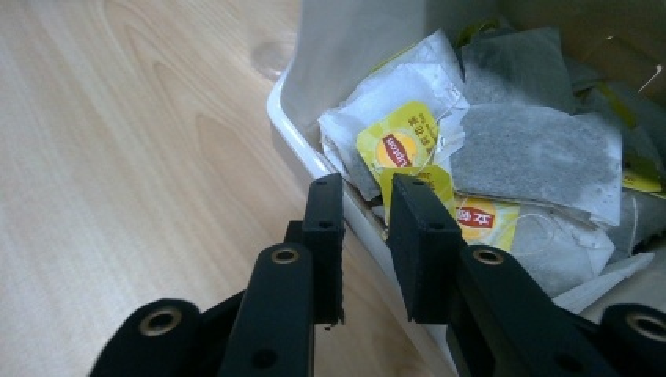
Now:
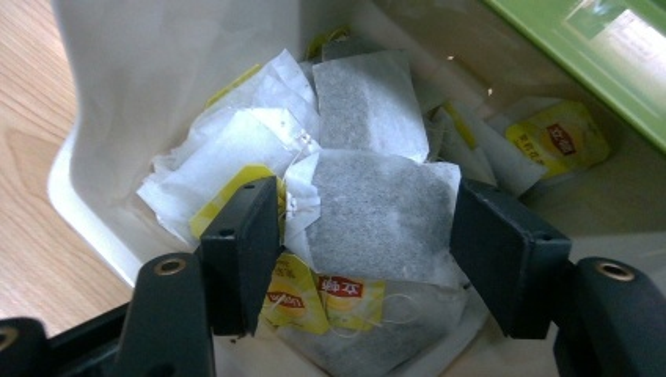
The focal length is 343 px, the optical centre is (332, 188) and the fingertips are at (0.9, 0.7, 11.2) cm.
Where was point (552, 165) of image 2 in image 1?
out of view
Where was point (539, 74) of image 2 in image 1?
out of view
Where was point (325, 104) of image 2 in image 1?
[472, 72]
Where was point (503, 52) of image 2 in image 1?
out of view
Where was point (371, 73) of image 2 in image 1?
[520, 47]
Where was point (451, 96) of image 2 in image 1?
[607, 76]
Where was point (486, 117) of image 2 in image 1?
[652, 94]
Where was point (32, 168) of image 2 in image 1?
[207, 141]
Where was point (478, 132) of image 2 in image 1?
[639, 111]
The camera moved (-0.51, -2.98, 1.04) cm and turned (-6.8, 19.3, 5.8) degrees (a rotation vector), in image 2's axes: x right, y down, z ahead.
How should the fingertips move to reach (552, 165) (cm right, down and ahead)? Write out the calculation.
In image 1: out of view, so can't triangulate
Depth by eye: about 14.3 cm
Right of the camera = (x - centre x) * depth / focal length = (552 - 332) * 14.3 / 343 = 9.2 cm
Down from the camera = (y - centre y) * depth / focal length = (165 - 188) * 14.3 / 343 = -1.0 cm
Offset = (right, down, depth) - fingertips = (9.2, -1.0, 14.3) - (0.9, 0.7, 11.2) = (8.3, -1.7, 3.1) cm
Between the fingers? no
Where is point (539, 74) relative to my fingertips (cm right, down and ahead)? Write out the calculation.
In image 1: out of view, so can't triangulate
Depth by eye: about 13.5 cm
Right of the camera = (x - centre x) * depth / focal length = (539 - 332) * 13.5 / 343 = 8.1 cm
Down from the camera = (y - centre y) * depth / focal length = (74 - 188) * 13.5 / 343 = -4.5 cm
Offset = (right, down, depth) - fingertips = (8.1, -4.5, 13.5) - (0.9, 0.7, 11.2) = (7.2, -5.2, 2.3) cm
Between the fingers? no
